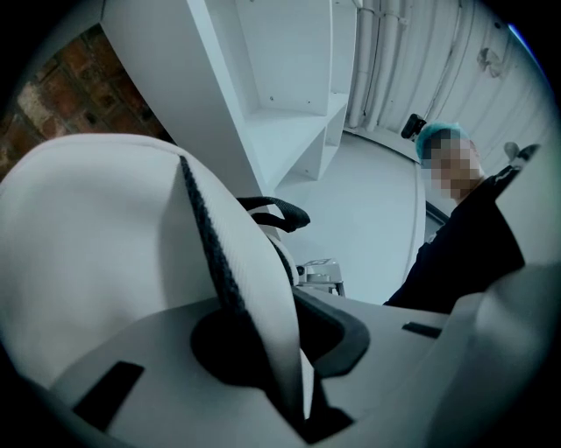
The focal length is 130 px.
Query: the spot at (316, 238) vs the spot at (301, 157), which is further away
Result: the spot at (316, 238)
Query: Tell me the distance from the viewpoint to the spot at (304, 232). Report lengths in mm.
Result: 829 mm
Query: How far is the spot at (185, 114) from me, looking through this camera? Report lengths in mm.
Result: 131 mm
Query: Say which is more distant from the camera: the spot at (317, 108) or the spot at (352, 239).
Result: the spot at (352, 239)
Query: Does the spot at (316, 127) lie beyond 530 mm of the camera? (yes/no)
Result: no
Query: how far is the spot at (352, 239) from the spot at (185, 114) in real life
Report lengths in mm.
Result: 910 mm
